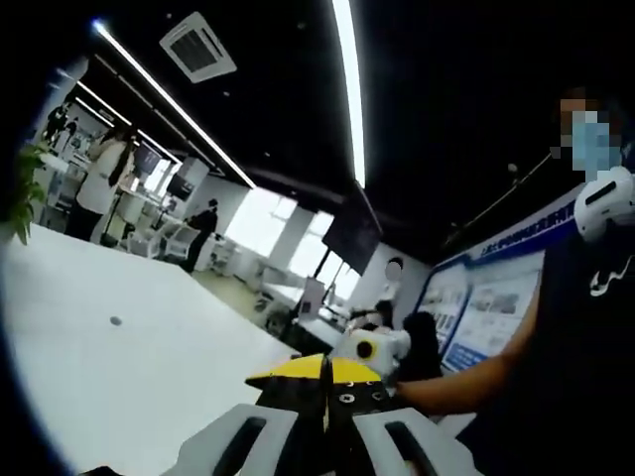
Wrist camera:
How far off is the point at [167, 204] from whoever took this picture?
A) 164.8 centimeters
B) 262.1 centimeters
B
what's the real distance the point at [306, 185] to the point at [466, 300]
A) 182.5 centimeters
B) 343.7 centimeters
B
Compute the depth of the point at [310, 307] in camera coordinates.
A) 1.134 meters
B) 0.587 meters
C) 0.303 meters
A
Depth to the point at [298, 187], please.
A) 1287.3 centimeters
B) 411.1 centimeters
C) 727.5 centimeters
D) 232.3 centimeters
B
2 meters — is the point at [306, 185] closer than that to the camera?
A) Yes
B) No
B
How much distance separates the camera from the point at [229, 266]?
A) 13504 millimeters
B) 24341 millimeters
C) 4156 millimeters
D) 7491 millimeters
C
